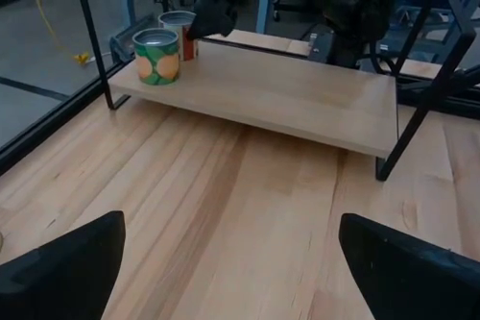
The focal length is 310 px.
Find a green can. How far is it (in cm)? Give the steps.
Pixel: (156, 48)
Edges: (155, 28), (157, 84)
Apparent size = √((157 - 155)² + (84 - 28)²) = 56 px
Real size ≈ 8.2 cm
Distance = focal length · real size / apparent size = 310 · 8.2 / 56 = 45.4 cm
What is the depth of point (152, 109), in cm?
49.2
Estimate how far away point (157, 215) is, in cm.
34.8
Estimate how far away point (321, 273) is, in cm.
30.2
